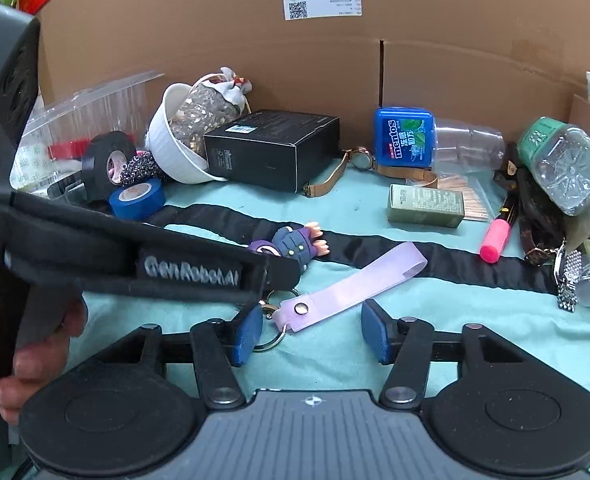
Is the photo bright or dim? Bright and evenly lit
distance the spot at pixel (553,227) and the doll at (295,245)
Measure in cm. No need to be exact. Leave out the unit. 20
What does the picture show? A black and grey gripper reaches toward a keychain with a small doll and a lilac strap on a teal cloth, with boxes, bottles, tape and other small items around it.
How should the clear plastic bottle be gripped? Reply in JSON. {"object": "clear plastic bottle", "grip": "around the body", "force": "gentle", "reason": "thin plastic can dent"}
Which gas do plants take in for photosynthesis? Carbon dioxide
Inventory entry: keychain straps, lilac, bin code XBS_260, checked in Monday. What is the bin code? XBS_260
